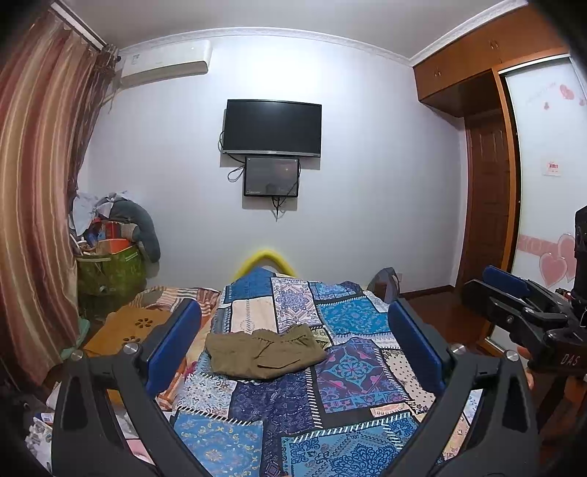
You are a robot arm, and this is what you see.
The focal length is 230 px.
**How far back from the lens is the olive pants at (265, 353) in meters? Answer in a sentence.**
Looking through the camera, the olive pants at (265, 353) are about 0.57 metres away.

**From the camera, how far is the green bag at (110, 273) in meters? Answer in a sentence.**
Along the camera's viewing axis, the green bag at (110, 273) is 1.10 metres out.

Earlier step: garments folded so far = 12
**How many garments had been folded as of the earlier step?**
12 garments had been folded.

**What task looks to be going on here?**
It looks like the gripper is being used to handle or fold the olive garment on the bed.

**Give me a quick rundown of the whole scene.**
It's a bedroom with a blue patchwork cover on the bed and a crumpled olive-green garment lying on it. Two dark screens hang on the white wall behind, with an air conditioner up on the left near striped curtains. There's a wooden door and a white panel with pink hearts on the right, and dark gripper jaws in the foreground.

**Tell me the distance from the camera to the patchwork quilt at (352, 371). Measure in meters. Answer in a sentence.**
The camera is separated from the patchwork quilt at (352, 371) by 0.46 metres.

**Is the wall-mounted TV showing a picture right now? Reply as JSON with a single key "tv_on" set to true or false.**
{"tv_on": false}

